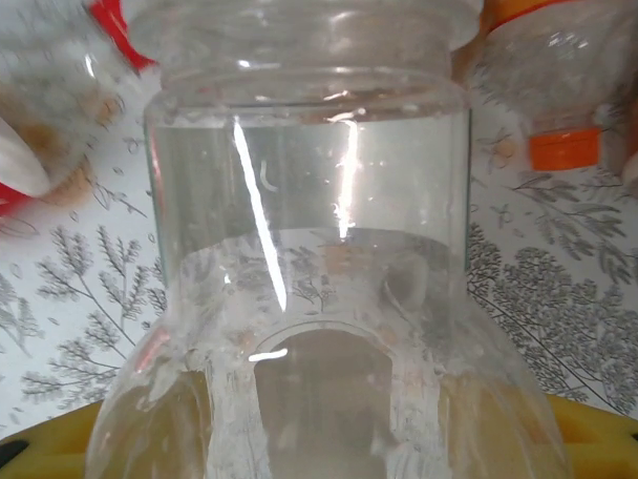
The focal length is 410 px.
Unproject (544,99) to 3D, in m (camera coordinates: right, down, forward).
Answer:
(0.105, -0.065, 0.187)

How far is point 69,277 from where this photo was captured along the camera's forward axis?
0.643 ft

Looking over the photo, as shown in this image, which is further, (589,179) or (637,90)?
(589,179)

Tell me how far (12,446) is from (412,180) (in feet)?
0.473

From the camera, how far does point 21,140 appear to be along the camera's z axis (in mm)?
189

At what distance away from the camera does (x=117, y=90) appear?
0.647 feet

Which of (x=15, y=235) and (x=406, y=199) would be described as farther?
(x=15, y=235)

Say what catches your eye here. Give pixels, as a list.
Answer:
- clear bottle (310, 246)

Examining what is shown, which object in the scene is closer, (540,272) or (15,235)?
(15,235)

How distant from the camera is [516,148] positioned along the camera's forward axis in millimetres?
216

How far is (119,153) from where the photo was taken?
0.649ft

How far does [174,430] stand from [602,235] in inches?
9.37

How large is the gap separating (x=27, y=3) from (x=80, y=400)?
0.191 metres

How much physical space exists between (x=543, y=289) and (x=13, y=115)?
280 mm

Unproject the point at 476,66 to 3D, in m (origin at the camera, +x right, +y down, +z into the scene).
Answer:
(0.083, -0.091, 0.213)

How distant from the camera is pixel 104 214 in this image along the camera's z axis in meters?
0.197

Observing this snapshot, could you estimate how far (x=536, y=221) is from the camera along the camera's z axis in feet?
0.714

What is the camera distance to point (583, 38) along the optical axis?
169 mm
